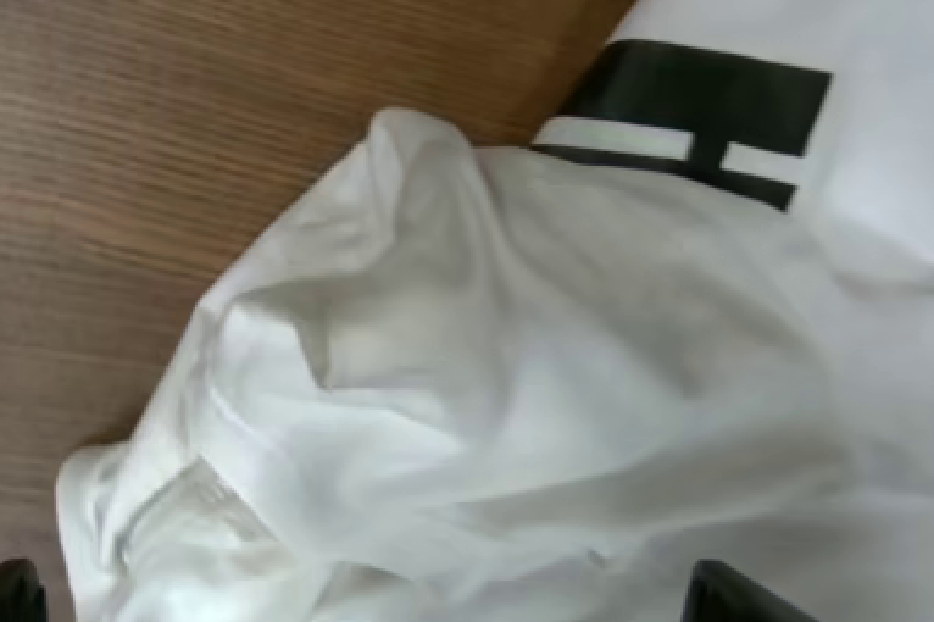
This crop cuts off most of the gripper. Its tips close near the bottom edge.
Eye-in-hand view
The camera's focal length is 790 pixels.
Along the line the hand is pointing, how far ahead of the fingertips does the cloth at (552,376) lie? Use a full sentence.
The approach-axis offset between the TCP and the cloth at (552,376) is 91 mm.
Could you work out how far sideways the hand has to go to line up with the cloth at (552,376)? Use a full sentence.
Lining my fingers up with the cloth at (552,376) takes a sideways move of 43 mm to the right.
